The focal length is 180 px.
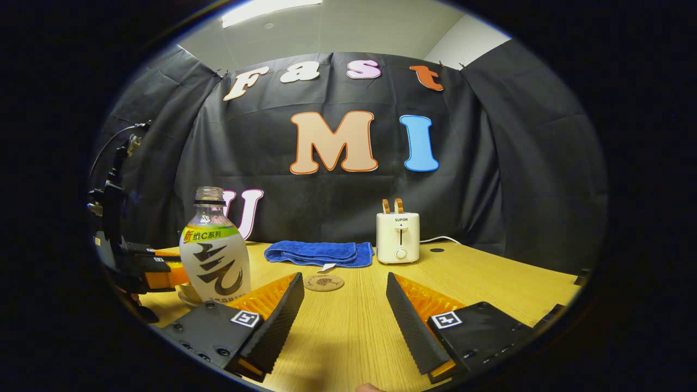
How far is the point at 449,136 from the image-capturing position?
0.64m

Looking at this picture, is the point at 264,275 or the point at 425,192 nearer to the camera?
the point at 264,275

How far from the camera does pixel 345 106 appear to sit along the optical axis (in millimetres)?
680

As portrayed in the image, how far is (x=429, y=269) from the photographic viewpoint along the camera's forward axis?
0.36 metres

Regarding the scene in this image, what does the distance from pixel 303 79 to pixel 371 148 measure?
625mm

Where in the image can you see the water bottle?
(214,254)

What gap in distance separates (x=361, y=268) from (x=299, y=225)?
0.37m

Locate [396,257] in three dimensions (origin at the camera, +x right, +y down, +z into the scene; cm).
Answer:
(12.0, 16.7, 41.6)

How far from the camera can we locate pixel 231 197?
2.160 feet

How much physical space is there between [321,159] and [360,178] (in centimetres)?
17.8

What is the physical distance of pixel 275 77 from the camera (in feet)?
2.36

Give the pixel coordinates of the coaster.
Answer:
(324, 282)

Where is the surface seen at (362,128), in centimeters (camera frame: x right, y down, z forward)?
(5.4, -34.1, 66.2)

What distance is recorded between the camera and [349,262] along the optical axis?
1.451 ft

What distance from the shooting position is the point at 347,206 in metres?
0.67

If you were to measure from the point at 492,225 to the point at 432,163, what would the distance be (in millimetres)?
424

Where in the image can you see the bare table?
(490, 283)

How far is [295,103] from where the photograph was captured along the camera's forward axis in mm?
690
